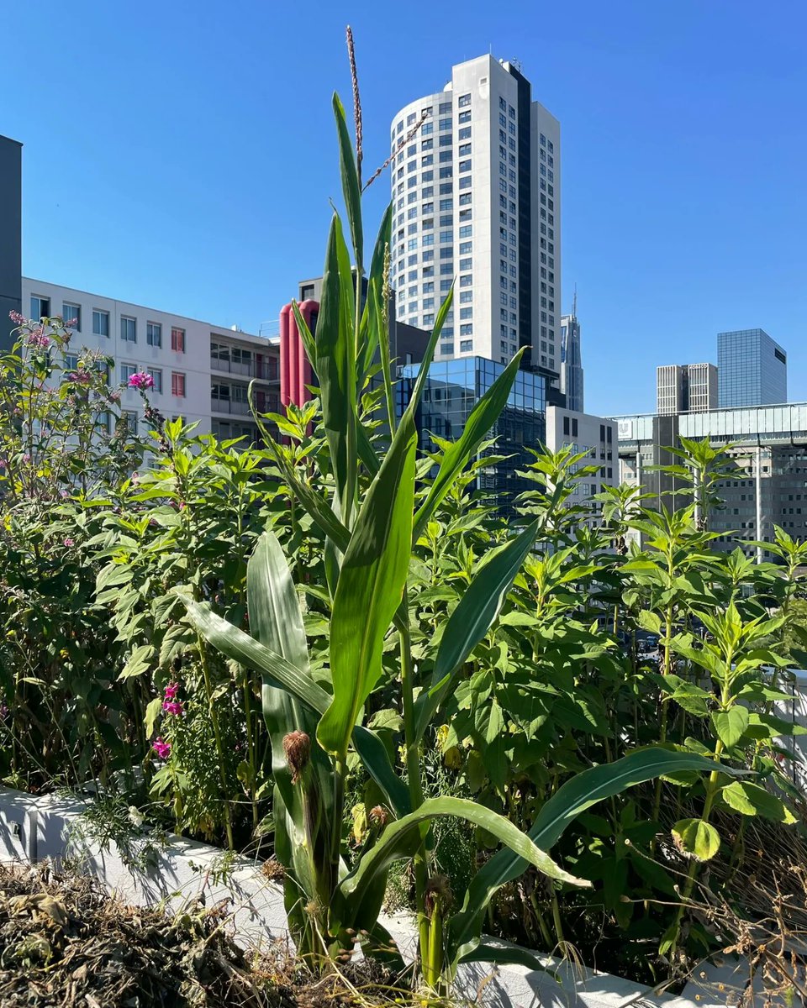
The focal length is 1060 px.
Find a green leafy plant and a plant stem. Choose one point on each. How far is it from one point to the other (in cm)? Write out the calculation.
Green leafy plant: pixel (360, 635), depth ≈ 161.3 cm
Plant stem: pixel (414, 774), depth ≈ 172.7 cm
Difference in the image plane ≈ 25.4 cm
Depth difference = 172.7 − 161.3 = 11.4 cm
Total distance = √(difference in the image plane² + depth difference²) = √(25.4² + 11.4²) = 27.8 cm
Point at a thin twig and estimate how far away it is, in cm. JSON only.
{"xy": [355, 97], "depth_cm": 165.5}
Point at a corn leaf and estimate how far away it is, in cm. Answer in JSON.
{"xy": [371, 590], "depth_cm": 157.6}
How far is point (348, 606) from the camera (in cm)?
158.1
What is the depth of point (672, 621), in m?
2.298
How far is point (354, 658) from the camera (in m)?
1.632
